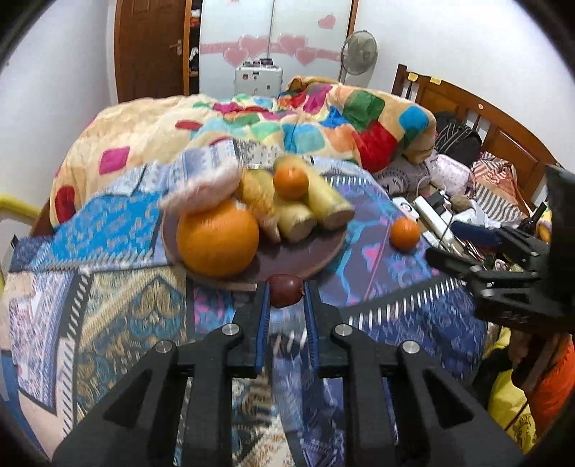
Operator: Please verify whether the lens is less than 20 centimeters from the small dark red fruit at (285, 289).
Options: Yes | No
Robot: Yes
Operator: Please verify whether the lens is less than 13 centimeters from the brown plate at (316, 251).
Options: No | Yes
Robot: No
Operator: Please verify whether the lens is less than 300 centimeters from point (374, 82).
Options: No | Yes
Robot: Yes
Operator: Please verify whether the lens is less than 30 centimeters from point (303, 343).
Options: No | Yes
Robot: Yes
